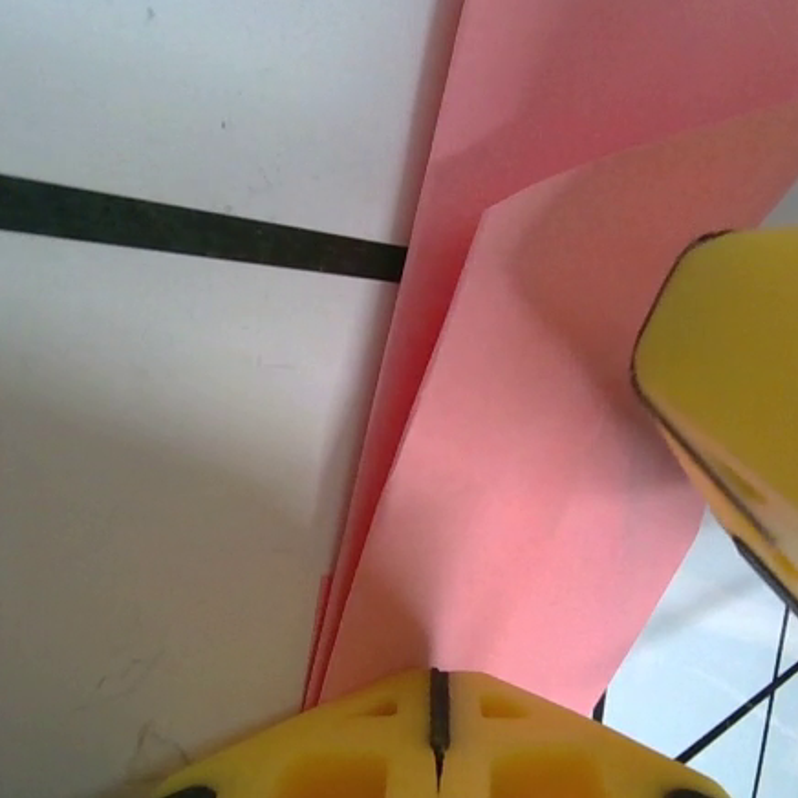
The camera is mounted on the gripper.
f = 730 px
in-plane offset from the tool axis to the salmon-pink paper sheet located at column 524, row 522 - Right 12 millimeters / up 17 millimeters.
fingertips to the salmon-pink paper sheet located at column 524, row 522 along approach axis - 18 millimeters.
